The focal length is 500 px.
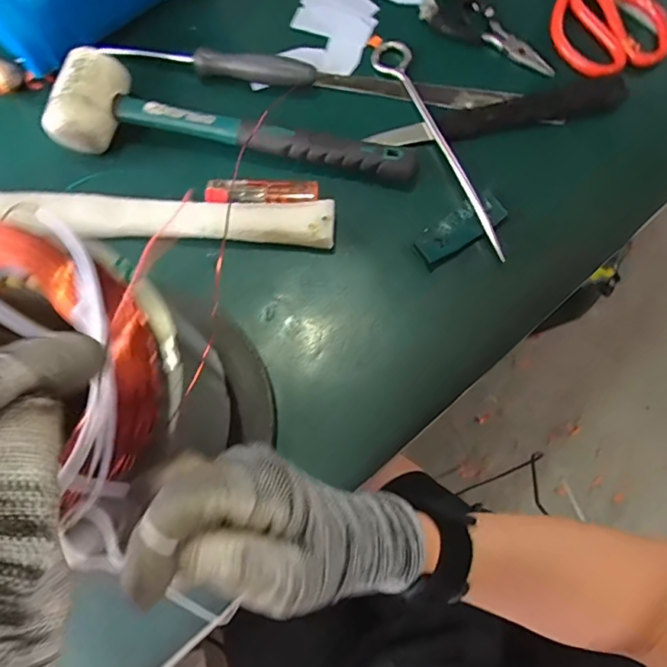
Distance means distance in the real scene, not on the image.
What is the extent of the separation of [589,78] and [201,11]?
34.4 cm

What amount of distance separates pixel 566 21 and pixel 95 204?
0.410m

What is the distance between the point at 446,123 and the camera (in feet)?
1.359

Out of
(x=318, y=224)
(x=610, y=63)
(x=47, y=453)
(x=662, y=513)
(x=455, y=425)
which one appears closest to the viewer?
(x=47, y=453)

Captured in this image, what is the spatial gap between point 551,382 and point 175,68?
40.44 inches

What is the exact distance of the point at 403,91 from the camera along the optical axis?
0.420m

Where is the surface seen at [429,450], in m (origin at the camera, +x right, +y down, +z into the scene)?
(0.203, 0.249, 1.070)

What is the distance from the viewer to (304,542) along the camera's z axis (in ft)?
0.676

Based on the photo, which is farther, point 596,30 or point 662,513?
point 662,513

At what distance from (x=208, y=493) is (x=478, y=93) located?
1.265ft

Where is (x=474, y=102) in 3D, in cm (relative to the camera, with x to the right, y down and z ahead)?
(11.6, -19.1, 41.7)

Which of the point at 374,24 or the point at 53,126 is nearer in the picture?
the point at 53,126

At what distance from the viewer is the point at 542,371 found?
1166 millimetres

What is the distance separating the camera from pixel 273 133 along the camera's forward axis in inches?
15.52

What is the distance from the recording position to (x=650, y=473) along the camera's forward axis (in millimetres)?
1197

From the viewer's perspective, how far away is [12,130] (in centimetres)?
42.8

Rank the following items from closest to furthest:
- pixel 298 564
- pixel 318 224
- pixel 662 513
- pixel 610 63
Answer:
pixel 298 564 → pixel 318 224 → pixel 610 63 → pixel 662 513

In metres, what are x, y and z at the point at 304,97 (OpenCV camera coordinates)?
(-0.025, -0.203, 0.435)

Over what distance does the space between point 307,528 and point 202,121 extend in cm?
32.1

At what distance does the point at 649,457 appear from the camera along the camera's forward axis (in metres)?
1.179

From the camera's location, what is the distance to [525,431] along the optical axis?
1.090 metres

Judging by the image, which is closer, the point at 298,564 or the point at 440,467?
the point at 298,564
